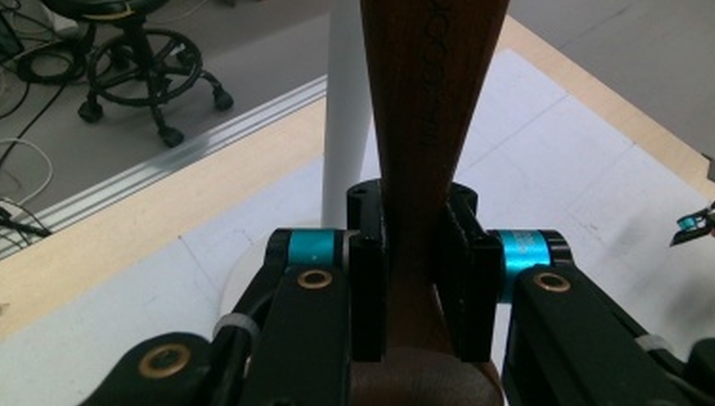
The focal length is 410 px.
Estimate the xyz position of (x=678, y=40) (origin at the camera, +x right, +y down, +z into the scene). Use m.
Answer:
(1.493, -0.755, 1.848)

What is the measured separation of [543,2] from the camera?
1870 millimetres

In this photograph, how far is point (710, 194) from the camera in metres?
0.593

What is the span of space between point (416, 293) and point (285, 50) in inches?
62.07

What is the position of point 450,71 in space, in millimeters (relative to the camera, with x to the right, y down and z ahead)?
(16, -23, 70)

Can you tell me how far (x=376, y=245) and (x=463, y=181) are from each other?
1.570 feet

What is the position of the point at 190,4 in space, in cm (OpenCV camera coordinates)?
(-65.2, -77.6, 160.5)

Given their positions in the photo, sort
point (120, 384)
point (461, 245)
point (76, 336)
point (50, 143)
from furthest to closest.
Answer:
point (50, 143)
point (76, 336)
point (461, 245)
point (120, 384)

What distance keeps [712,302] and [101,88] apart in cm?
143.6

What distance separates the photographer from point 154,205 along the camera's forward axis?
0.483m

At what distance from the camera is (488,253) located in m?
0.078

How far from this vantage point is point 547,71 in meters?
0.694

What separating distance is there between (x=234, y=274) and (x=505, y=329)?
0.969 feet

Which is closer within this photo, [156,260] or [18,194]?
[156,260]

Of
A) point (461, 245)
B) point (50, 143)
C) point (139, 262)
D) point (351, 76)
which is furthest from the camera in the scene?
point (50, 143)

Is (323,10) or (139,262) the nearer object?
(139,262)

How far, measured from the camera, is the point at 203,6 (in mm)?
1606

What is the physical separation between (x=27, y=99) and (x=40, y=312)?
125.6cm

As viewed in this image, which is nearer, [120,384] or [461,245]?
[120,384]

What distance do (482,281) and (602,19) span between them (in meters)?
2.273

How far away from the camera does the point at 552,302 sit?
0.209 ft

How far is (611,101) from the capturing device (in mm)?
673

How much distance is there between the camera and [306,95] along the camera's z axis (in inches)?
56.51
